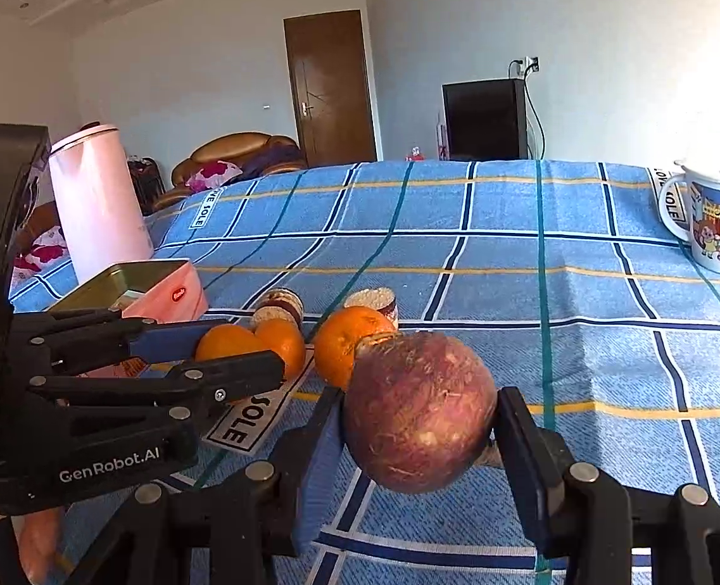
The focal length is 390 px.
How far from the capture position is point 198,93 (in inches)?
143.64

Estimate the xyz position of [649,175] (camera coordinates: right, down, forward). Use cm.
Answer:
(32.5, -13.8, 34.0)

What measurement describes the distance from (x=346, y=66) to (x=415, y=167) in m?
4.289

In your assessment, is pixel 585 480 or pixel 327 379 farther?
pixel 327 379

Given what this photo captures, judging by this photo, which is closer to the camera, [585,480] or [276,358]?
[585,480]

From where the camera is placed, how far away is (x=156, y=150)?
3780 mm

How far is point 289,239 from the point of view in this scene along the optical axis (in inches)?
17.76

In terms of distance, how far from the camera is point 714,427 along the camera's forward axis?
4.85 inches

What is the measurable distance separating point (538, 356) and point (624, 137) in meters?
1.303

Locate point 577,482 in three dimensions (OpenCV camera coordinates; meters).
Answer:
(0.043, 0.039, 0.064)

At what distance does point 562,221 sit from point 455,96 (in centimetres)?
185.5

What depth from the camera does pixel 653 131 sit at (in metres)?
0.911

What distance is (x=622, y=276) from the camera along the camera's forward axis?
26.2cm

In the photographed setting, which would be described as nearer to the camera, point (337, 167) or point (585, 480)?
point (585, 480)

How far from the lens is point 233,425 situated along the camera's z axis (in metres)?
0.201

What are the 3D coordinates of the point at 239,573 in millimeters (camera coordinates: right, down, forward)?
(-22, 45, 49)

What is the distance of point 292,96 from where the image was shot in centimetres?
398.4

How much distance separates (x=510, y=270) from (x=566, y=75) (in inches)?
56.61

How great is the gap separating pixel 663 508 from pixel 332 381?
0.555 ft

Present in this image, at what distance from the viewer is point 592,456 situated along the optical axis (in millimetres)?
133

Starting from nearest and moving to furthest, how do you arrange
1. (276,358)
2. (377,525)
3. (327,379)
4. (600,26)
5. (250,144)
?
(377,525)
(276,358)
(327,379)
(600,26)
(250,144)

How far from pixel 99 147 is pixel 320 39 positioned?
4.283 m

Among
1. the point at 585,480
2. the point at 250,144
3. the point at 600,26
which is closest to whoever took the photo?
the point at 585,480
